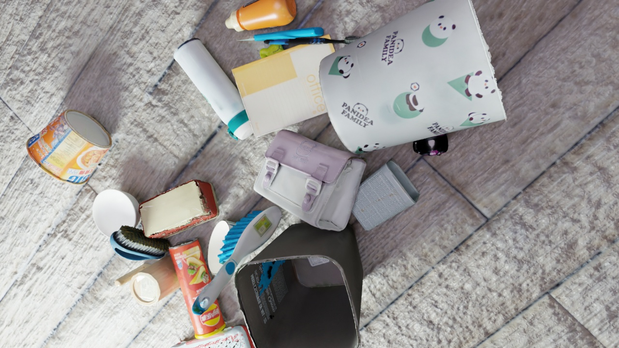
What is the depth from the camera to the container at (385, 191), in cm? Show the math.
Opposite edges: (355, 217), (408, 177)
Actual size across the line of sight ≈ 12.6 cm
Size in the image = sqrt((408 - 355)^2 + (217 - 177)^2) = 66 px
Focal length ≈ 440 px
Depth = focal length * actual size / size in the image = 440 * 12.6 / 66 = 84.0 cm
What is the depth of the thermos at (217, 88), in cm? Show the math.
Opposite edges: (183, 43), (250, 135)
Actual size across the line of sight ≈ 23.7 cm
Size in the image = sqrt((250 - 183)^2 + (135 - 43)^2) = 114 px
Depth = focal length * actual size / size in the image = 440 * 23.7 / 114 = 91.5 cm
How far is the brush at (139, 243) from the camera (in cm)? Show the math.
Opposite edges: (110, 235), (165, 254)
Actual size across the line of sight ≈ 13.1 cm
Size in the image = sqrt((165 - 110)^2 + (254 - 235)^2) = 58 px
Depth = focal length * actual size / size in the image = 440 * 13.1 / 58 = 99.4 cm
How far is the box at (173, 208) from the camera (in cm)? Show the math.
Opposite edges: (141, 224), (214, 194)
Actual size across the line of sight ≈ 17.3 cm
Size in the image = sqrt((214 - 141)^2 + (224 - 194)^2) = 79 px
Depth = focal length * actual size / size in the image = 440 * 17.3 / 79 = 96.4 cm
